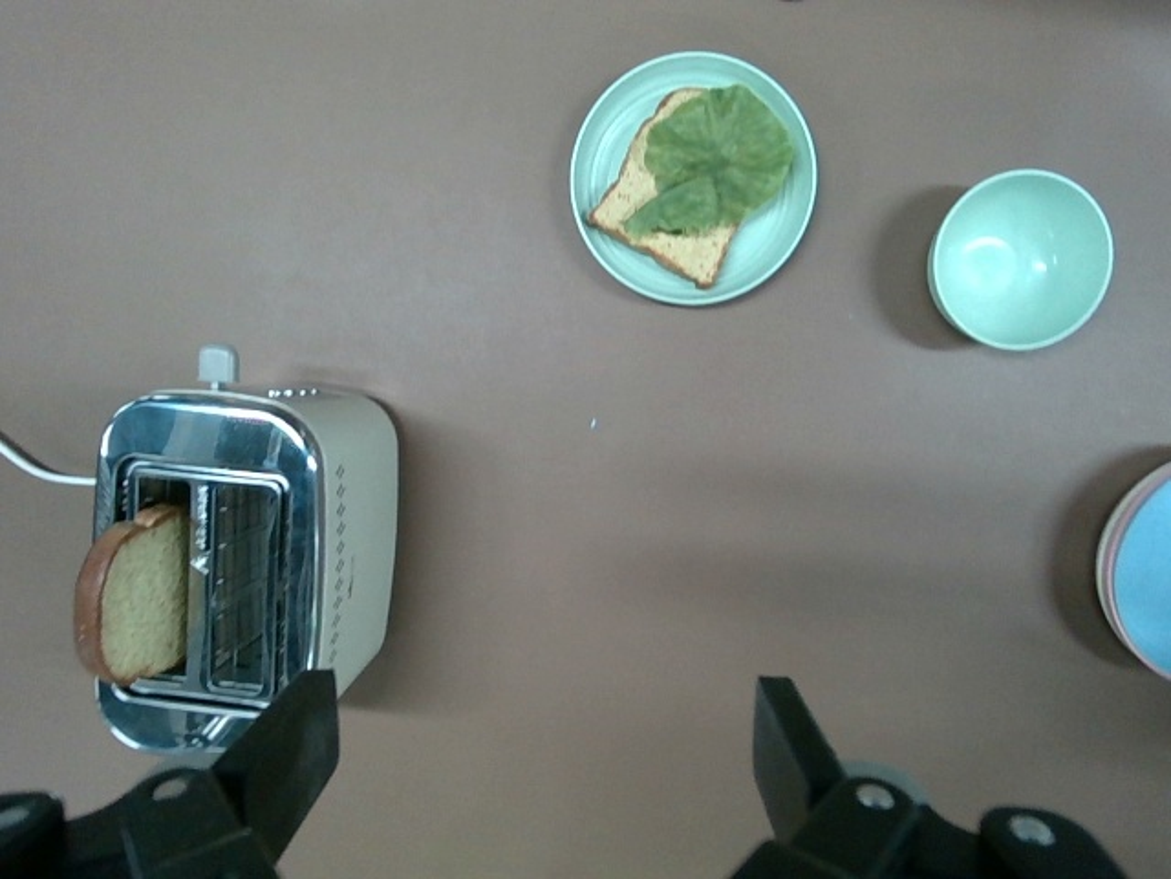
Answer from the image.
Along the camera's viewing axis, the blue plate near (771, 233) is 59 centimeters out.
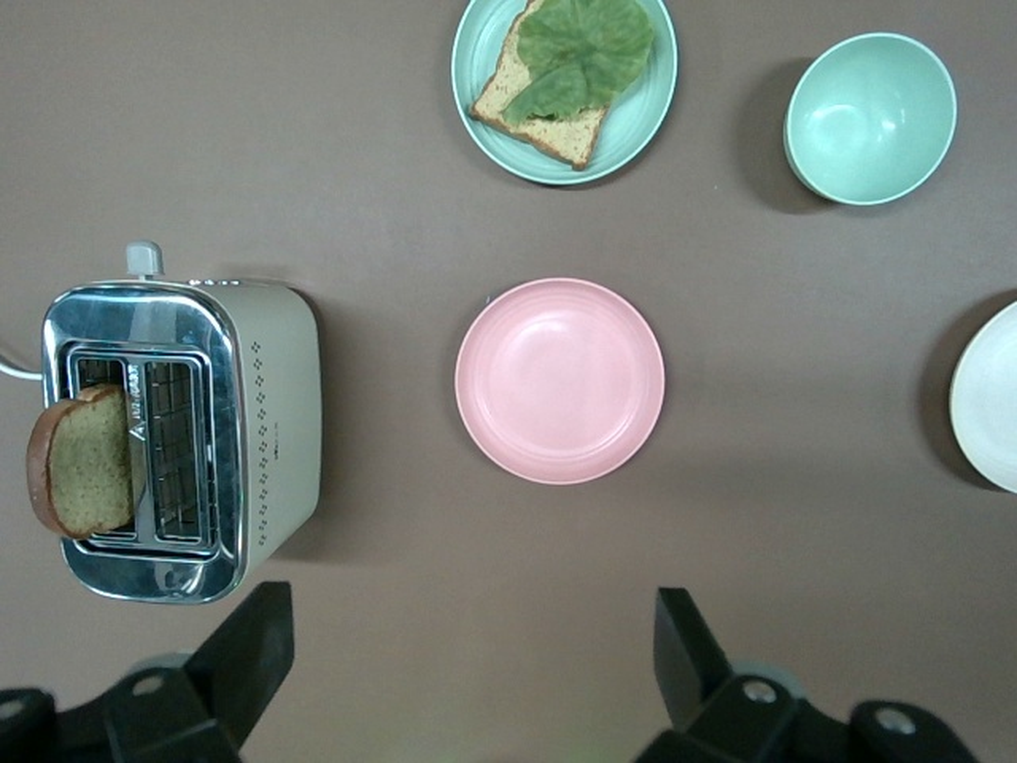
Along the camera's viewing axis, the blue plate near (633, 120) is 56 centimeters out.
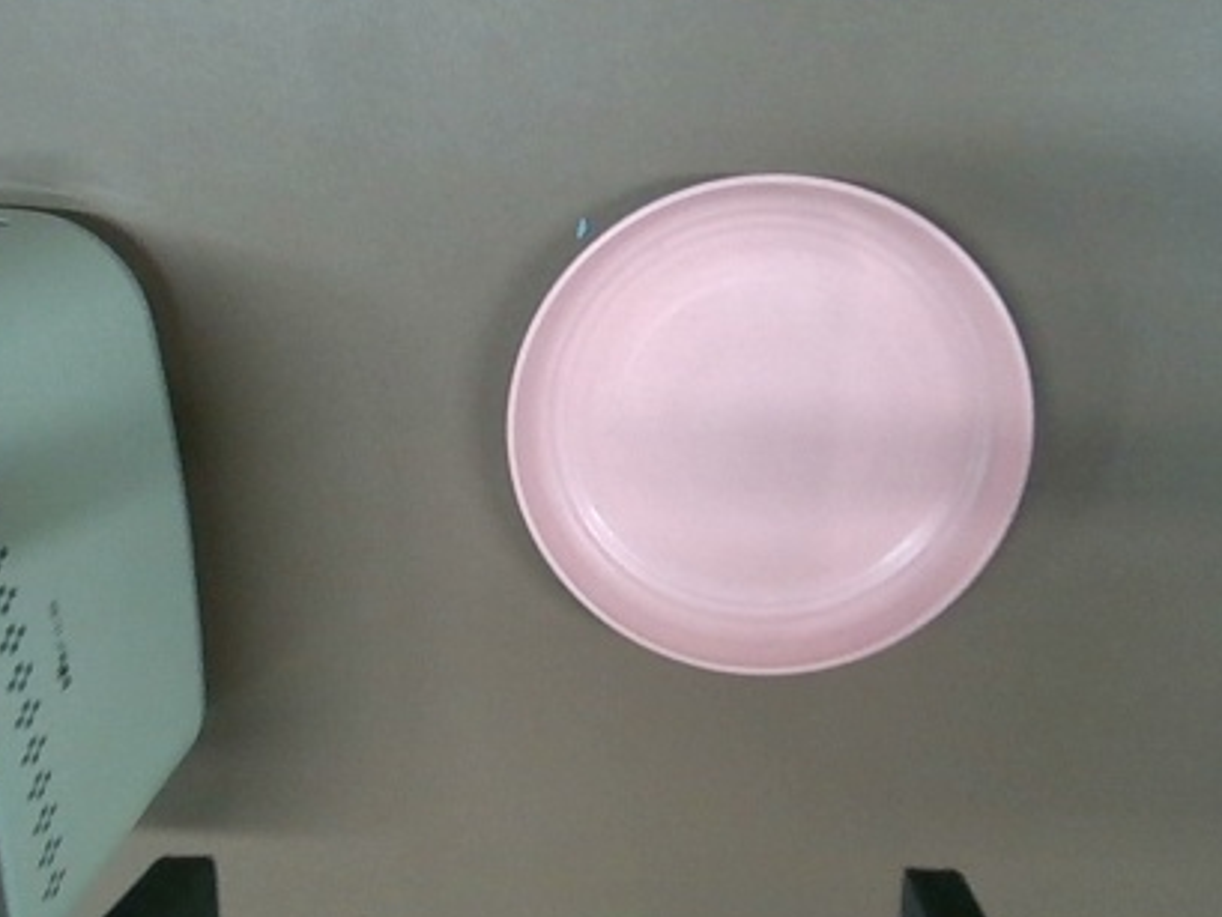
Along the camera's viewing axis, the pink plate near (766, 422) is 46 centimeters out.
